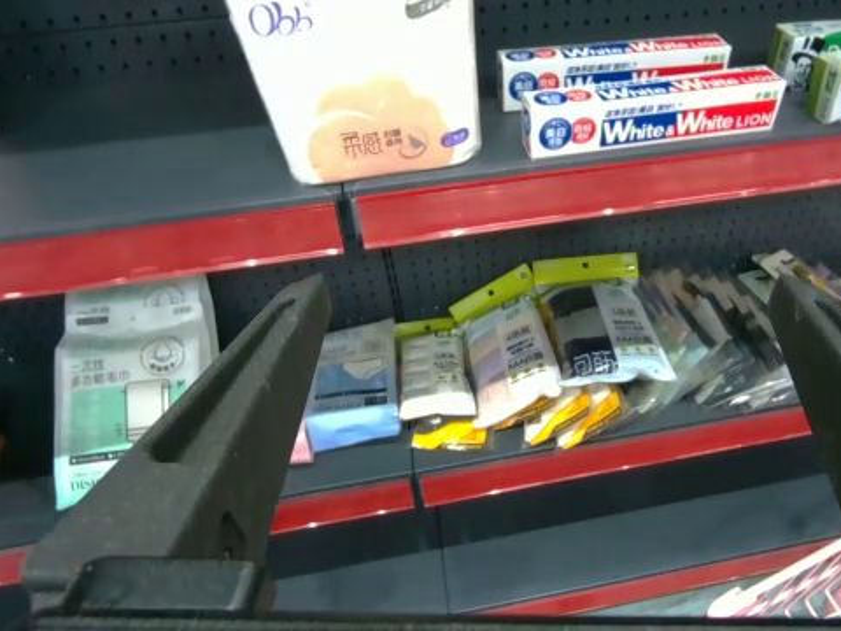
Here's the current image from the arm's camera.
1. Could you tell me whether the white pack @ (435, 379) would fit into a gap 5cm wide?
No.
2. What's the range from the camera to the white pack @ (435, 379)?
About 791mm.
